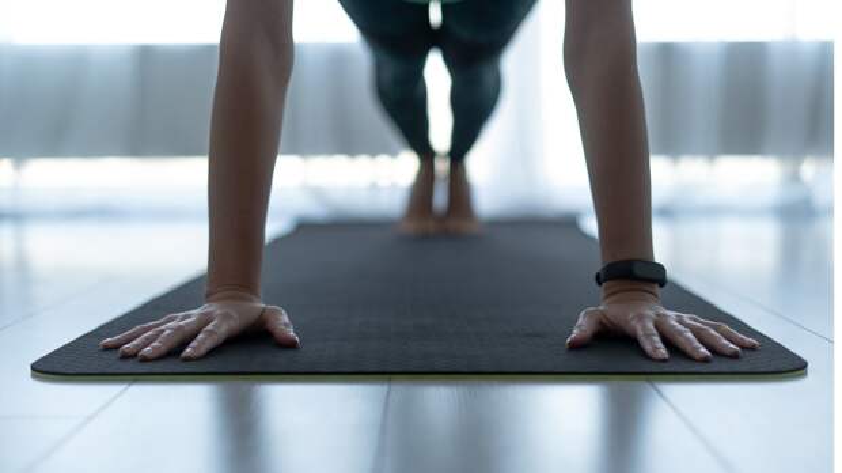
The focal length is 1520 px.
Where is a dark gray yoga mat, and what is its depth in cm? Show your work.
Location: (423, 310)
Opposite edges: (37, 364), (792, 354)
Span in the image = √((792 - 37)² + (364 - 354)²) = 755 px
Actual span ≈ 60.0 cm
Distance from the camera = focal length × actual span / span in the image = 1520 × 60.0 / 755 = 120.8 cm
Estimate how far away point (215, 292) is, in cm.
103.8
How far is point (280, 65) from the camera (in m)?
1.072
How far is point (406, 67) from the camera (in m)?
1.701
